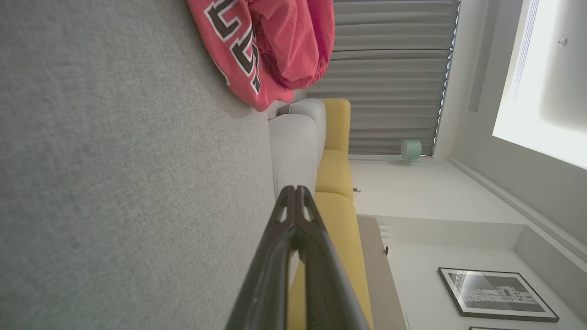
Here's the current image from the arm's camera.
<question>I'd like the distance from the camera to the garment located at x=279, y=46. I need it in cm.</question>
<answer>18.9</answer>
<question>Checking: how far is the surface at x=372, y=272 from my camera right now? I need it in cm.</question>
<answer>143.9</answer>
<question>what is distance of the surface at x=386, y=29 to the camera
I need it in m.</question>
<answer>3.070</answer>
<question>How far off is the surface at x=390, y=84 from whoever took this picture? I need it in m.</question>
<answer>3.324</answer>
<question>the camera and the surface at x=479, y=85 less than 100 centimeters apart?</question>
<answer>nope</answer>
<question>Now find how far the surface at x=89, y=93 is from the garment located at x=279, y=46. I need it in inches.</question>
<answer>5.6</answer>
